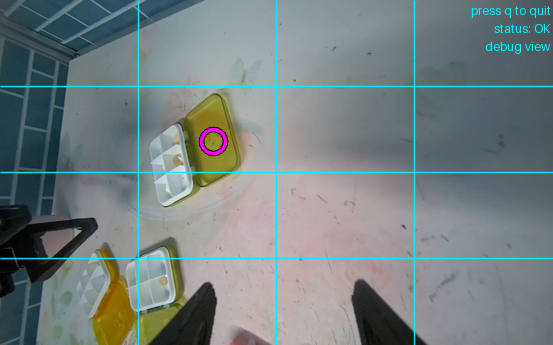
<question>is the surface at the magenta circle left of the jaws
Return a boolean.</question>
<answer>true</answer>
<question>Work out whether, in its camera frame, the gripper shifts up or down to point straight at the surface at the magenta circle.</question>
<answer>In the camera picture, the jaws need to travel toward the surface at the magenta circle by going up.</answer>
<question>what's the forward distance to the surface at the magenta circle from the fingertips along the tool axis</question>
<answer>For the fingertips to be even with the surface at the magenta circle, the arm must advance 18 cm.</answer>
